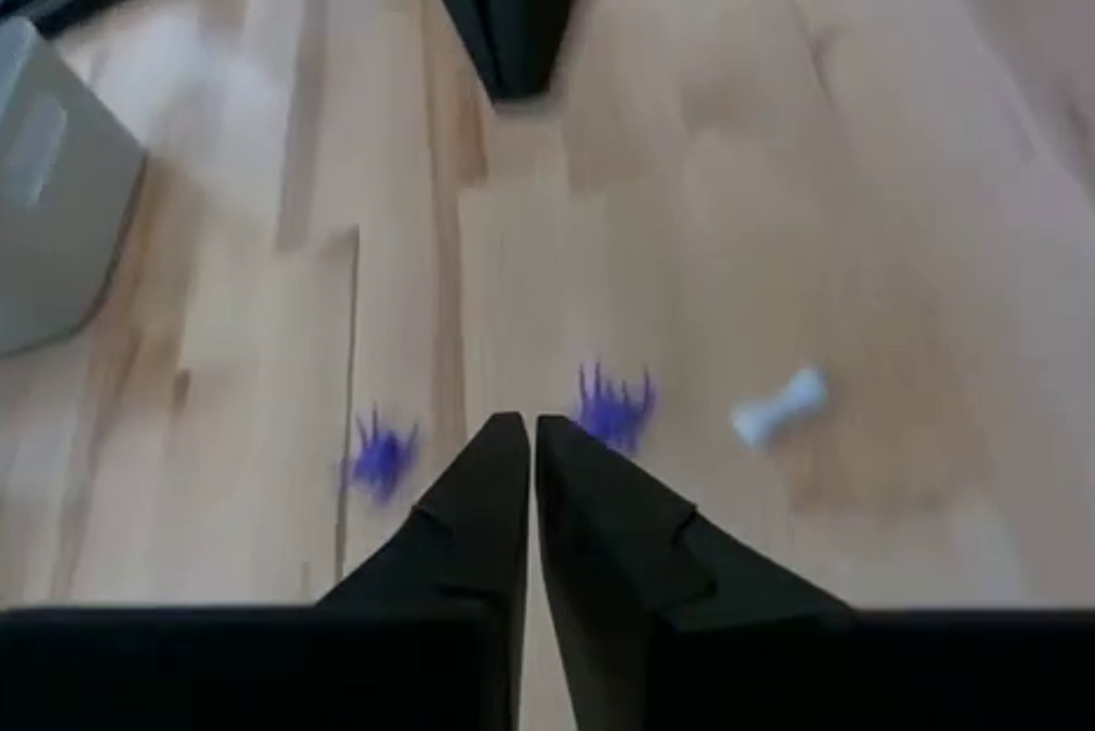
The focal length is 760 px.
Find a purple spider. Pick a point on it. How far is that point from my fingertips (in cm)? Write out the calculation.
Where the fingertips would meet: pixel (533, 448), depth ≈ 11.0 cm
Purple spider: pixel (614, 414), depth ≈ 22.1 cm
Forward = object depth - fingertip depth = 22.1 - 11.0 = 11.1 cm
Right of the fingertips ≈ 3.4 cm
Down from the fingertips ≈ 1.0 cm
Straight-line distance = √(forward² + right² + down²) = √(11.1² + 3.4² + 1.0²) = 11.7 cm
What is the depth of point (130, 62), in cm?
47.5
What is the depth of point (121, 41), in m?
0.49
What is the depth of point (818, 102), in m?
0.24
